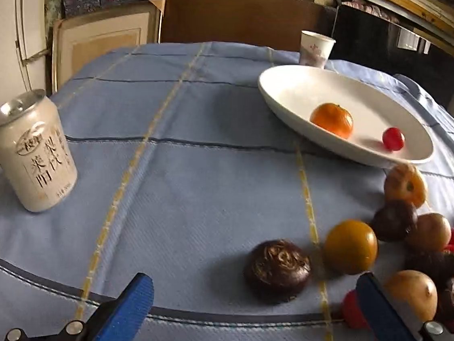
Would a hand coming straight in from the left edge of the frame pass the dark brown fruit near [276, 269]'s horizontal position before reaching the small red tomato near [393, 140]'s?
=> yes
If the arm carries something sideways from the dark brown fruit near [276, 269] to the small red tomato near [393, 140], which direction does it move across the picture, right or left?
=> right
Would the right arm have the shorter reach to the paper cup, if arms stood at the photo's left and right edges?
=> yes
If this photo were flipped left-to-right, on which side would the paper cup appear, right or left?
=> left
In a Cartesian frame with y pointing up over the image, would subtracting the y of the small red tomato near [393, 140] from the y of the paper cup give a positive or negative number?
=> positive
